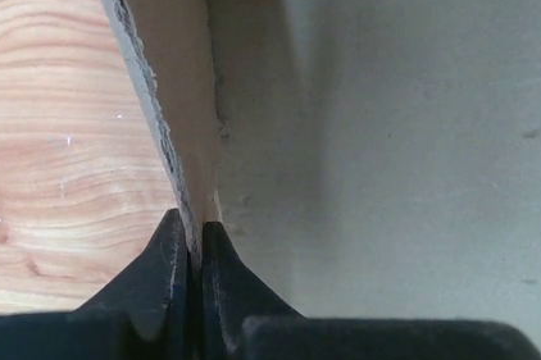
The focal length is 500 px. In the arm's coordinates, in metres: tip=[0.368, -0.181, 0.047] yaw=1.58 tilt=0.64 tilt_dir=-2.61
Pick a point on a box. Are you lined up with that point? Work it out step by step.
Box: at (360, 35)
Going straight down, the gripper lands at: (225, 194)
Error right in the image ≈ 0.039 m
Error up in the image ≈ 0.055 m
Image right, in the arm's axes = (cos(yaw), sin(yaw)) = (cos(1.58), sin(1.58)) = (-0.009, 1.000)
Image up, in the arm's axes = (-sin(yaw), cos(yaw)) = (-1.000, -0.009)
Move = error right * image right + error up * image up = 0.039 * (-0.009, 1.000) + 0.055 * (-1.000, -0.009) = (-0.055, 0.039) m
New position = tip + move = (0.368, -0.181) + (-0.055, 0.039) = (0.313, -0.142) m
Length of the move = sqrt((-0.055)^2 + 0.039^2) = 0.067 m
Lined up (within 0.02 m)? 0.067 >= 0.02, so no
